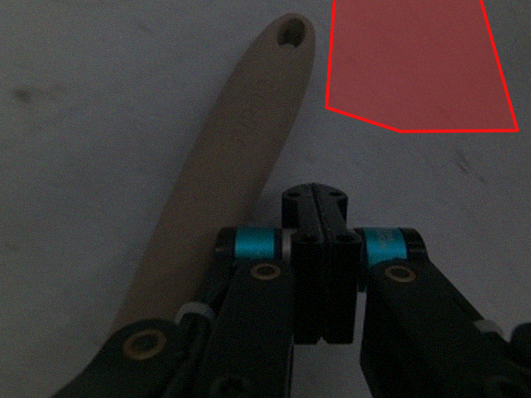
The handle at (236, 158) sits 3.8 inches from the camera.
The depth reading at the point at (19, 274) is 3.7 inches.
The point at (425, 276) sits 2.6 inches from the camera.
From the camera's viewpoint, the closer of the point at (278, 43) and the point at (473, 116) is the point at (278, 43).
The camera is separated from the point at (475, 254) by 4.8 inches.
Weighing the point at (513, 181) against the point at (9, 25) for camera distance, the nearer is the point at (9, 25).
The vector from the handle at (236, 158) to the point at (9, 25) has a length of 3.2 inches.
